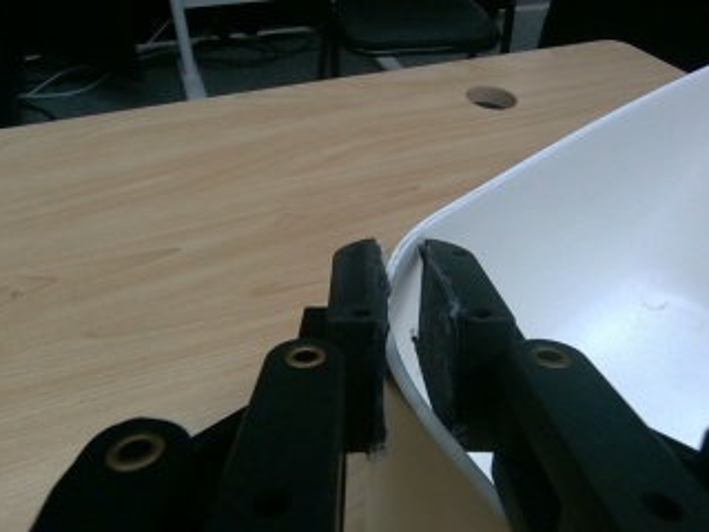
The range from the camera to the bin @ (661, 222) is 25 cm.
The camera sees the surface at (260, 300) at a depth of 28 cm.
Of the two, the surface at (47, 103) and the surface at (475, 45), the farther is the surface at (47, 103).
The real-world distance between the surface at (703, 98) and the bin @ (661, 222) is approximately 6 cm.
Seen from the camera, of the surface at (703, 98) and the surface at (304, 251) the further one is the surface at (304, 251).
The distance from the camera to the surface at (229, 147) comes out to 40 cm.
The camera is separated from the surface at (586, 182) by 20 cm.
